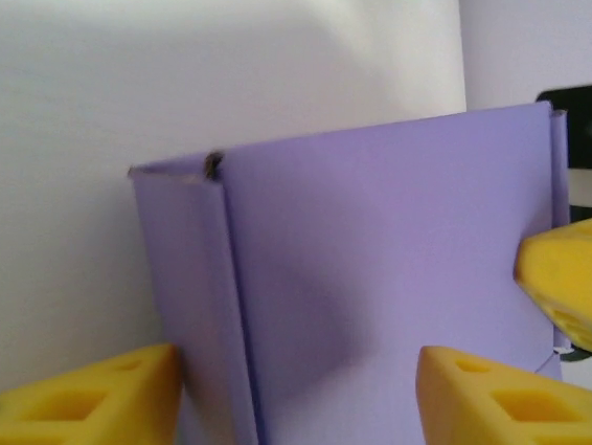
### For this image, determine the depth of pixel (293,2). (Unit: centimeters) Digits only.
19.7

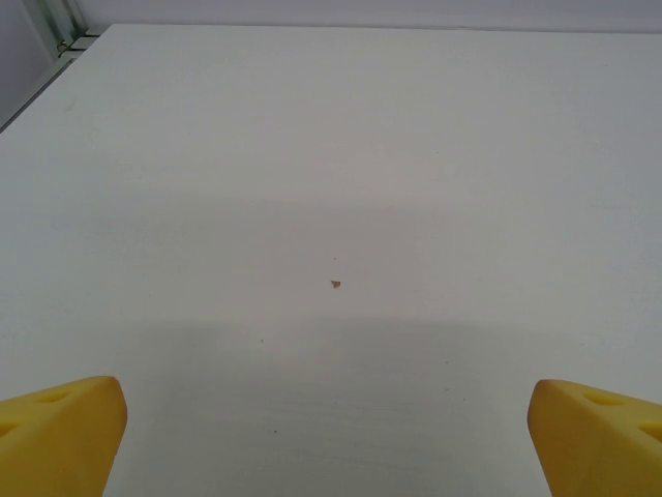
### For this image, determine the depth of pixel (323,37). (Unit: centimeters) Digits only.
36.9

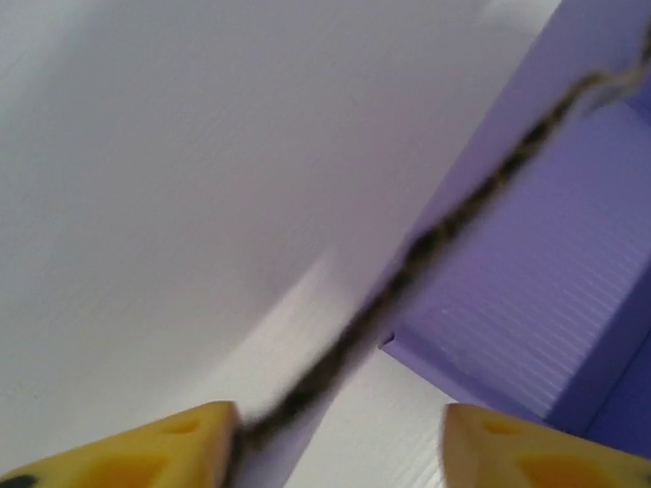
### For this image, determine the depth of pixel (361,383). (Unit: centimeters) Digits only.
20.5

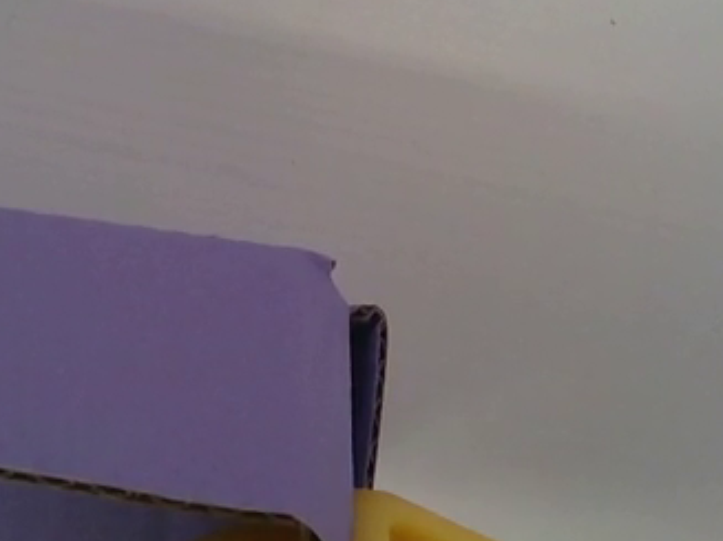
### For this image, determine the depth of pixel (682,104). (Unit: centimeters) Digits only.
21.4

